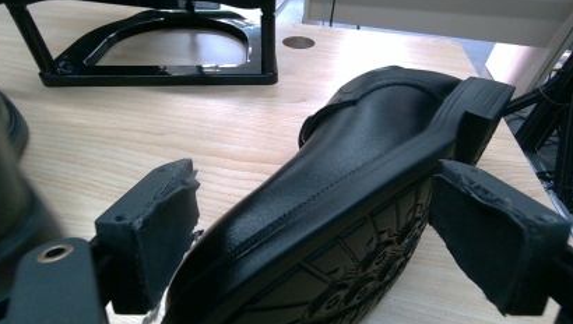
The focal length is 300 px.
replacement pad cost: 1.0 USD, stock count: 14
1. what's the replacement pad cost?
1.0 USD
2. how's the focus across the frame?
The middle is fairly sharp, but the dark shape at the left edge is blurry.
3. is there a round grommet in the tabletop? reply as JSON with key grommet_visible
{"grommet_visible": true}
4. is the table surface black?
No, it's a light wood-grain surface.
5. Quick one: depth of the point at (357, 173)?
~11.3 cm
